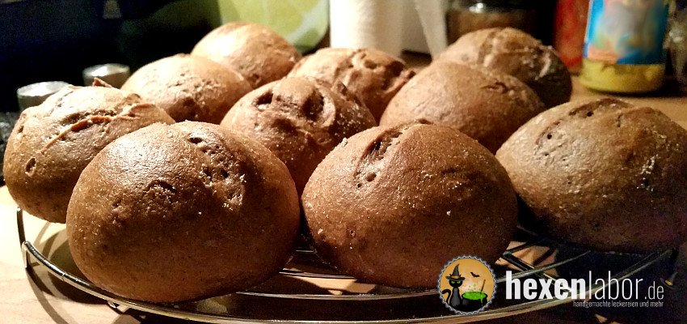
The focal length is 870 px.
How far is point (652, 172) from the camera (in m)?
0.376
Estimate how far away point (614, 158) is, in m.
0.379
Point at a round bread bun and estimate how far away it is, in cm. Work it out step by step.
Position in the image: (182, 214)
Edge pixels: (67, 223), (297, 204)
Size in pixels = √((297 - 67)² + (223 - 204)²) = 231 px
True size ≈ 9.3 cm
Distance = focal length · true size / size in pixels = 870 · 9.3 / 231 = 35.0 cm
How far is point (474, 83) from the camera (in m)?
0.475
